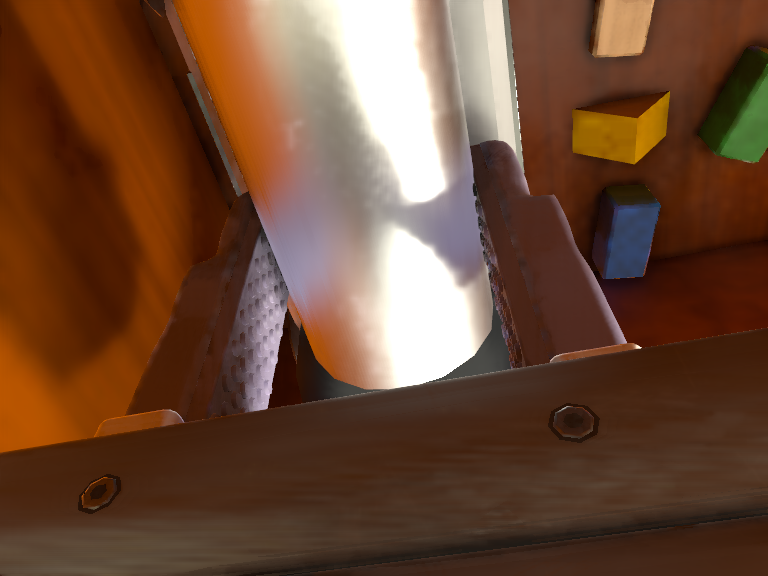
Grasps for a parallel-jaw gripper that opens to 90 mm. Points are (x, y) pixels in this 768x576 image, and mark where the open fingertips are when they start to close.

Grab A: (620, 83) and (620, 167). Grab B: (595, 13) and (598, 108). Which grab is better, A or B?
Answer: A

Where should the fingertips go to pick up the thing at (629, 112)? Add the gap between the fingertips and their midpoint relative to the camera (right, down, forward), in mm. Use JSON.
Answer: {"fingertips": [[621, 164], [625, 85]], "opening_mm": 53, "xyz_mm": [151, -102, 383]}

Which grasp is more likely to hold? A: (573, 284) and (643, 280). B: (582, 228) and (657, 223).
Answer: B

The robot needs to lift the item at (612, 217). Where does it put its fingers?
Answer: [[564, 232], [674, 214]]

